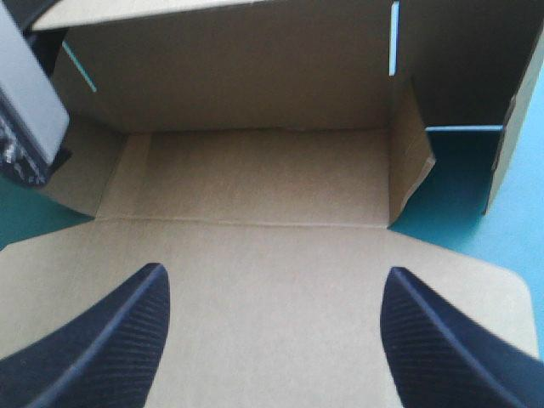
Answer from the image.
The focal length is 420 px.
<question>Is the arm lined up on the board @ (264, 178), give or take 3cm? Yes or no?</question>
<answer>no</answer>
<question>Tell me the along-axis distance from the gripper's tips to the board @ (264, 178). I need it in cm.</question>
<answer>26.8cm</answer>
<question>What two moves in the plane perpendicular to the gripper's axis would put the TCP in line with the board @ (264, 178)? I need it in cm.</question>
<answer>left: 0.8cm; down: 6.2cm</answer>
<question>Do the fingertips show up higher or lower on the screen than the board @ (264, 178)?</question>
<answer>lower</answer>
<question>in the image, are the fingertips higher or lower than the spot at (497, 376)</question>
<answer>higher</answer>
